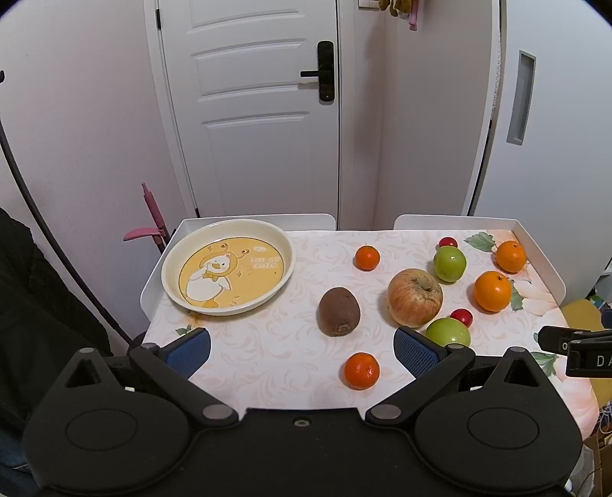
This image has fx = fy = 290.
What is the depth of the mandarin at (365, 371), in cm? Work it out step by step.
True size ≈ 4.0 cm
Endpoints: (341, 371), (380, 371)
Size in the image = 380 − 341 = 39 px
Distance = focal length × true size ÷ size in the image = 290 × 4.0 ÷ 39 = 29.7 cm
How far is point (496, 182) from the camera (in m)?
0.484
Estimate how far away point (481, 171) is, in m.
0.489
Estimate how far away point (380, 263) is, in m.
0.434
